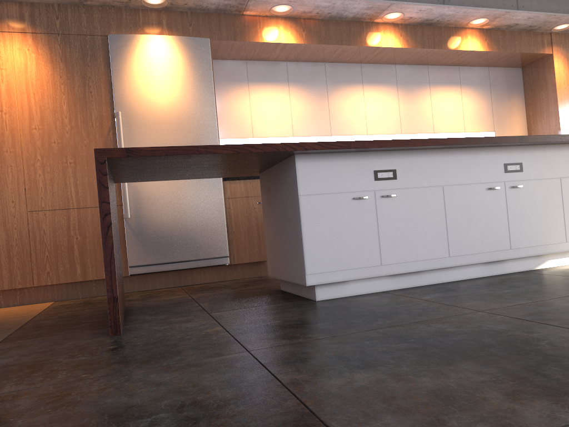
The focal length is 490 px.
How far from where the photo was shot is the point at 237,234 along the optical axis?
16.4 ft

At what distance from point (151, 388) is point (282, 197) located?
191cm

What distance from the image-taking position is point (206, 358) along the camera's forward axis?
1.86m

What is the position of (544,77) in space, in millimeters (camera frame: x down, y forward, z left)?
(-1974, 6601, -3202)

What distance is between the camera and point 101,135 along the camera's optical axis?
460 centimetres

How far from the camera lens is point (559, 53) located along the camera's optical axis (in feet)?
21.2

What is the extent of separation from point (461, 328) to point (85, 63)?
420 centimetres

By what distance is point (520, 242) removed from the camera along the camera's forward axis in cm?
352

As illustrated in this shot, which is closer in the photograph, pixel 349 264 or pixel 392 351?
pixel 392 351

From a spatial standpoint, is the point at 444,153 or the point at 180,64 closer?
the point at 444,153

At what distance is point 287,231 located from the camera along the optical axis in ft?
10.7

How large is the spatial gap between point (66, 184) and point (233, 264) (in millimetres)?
1726

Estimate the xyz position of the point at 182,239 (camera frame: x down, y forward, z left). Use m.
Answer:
(0.15, 4.74, 1.18)

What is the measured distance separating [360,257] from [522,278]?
1096mm

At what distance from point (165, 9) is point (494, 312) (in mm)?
4239

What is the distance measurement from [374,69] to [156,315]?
4.38m

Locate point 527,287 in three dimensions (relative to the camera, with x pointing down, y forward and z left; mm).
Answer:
(365, 2855, -1289)

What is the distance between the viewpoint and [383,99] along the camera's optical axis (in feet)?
20.4

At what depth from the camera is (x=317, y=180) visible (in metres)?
3.03

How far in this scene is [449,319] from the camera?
2.17m

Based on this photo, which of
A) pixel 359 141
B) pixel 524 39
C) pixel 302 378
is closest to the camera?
pixel 302 378

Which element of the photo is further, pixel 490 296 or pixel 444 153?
pixel 444 153

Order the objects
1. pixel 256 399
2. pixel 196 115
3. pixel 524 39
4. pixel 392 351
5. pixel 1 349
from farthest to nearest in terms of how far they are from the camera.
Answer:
pixel 524 39, pixel 196 115, pixel 1 349, pixel 392 351, pixel 256 399
